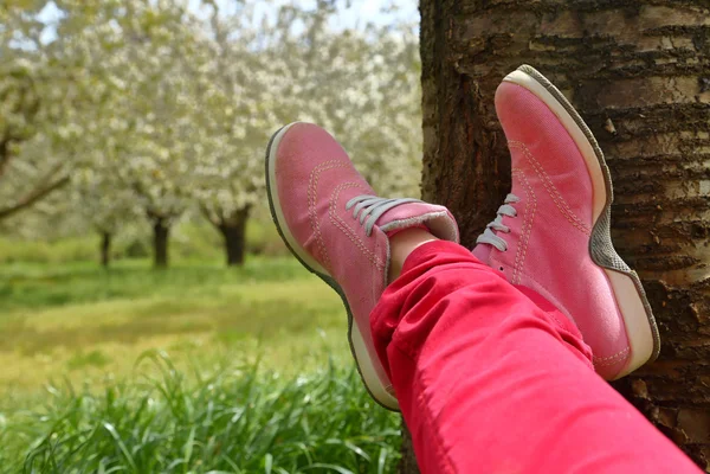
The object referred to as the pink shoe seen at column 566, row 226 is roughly 25.8 centimeters long.
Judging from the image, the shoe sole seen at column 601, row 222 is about 25.4 centimeters long.
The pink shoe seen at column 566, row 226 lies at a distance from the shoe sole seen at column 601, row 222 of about 2.9 centimeters.
